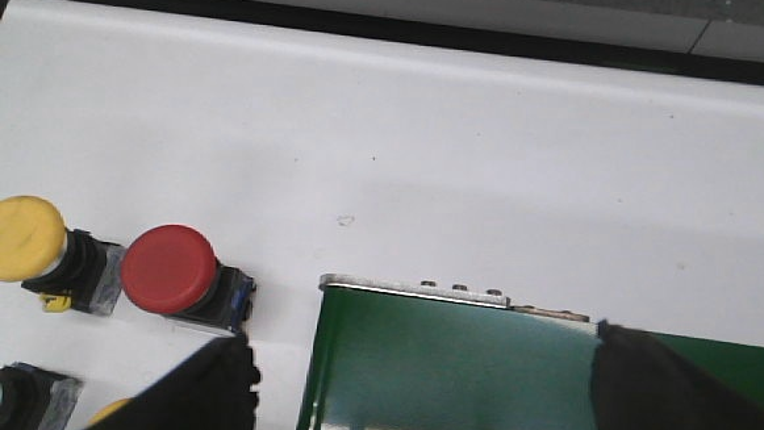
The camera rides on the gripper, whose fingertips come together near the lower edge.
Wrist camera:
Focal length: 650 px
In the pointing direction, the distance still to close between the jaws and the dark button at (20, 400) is 141mm.
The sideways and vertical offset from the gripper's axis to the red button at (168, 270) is 100mm to the left and 37mm down.
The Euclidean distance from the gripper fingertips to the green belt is 145mm.
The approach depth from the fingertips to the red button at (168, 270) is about 146mm.
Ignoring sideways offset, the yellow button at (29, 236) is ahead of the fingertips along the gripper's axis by 156mm.
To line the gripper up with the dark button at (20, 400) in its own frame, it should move 169mm to the left and 95mm down.
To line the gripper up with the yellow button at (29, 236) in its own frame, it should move 159mm to the left and 25mm down.
